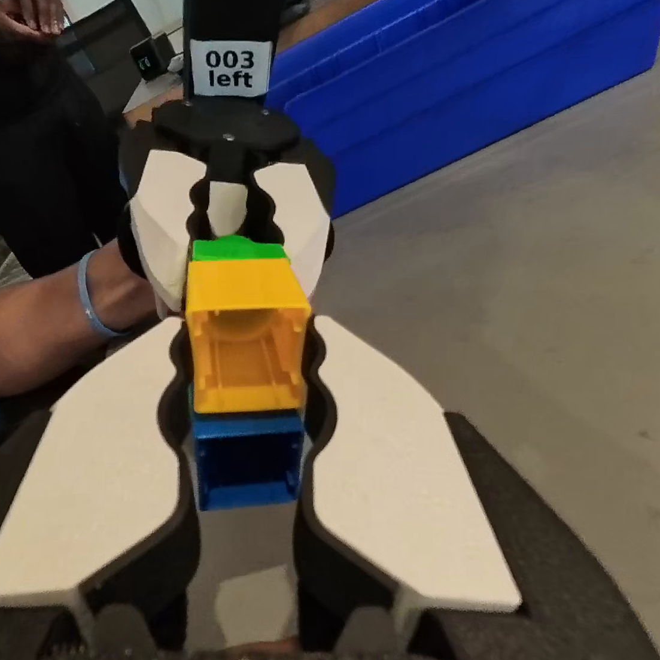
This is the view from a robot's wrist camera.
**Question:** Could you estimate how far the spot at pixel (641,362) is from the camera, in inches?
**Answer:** 8.8 in

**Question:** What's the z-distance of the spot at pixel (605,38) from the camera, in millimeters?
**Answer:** 395 mm

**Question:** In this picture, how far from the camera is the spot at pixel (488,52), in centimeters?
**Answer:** 37.3 cm

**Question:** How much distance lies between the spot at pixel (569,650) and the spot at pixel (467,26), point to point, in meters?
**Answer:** 0.383 m

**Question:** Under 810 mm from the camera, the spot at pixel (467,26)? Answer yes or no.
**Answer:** yes

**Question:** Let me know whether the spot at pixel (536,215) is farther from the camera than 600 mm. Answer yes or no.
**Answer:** no

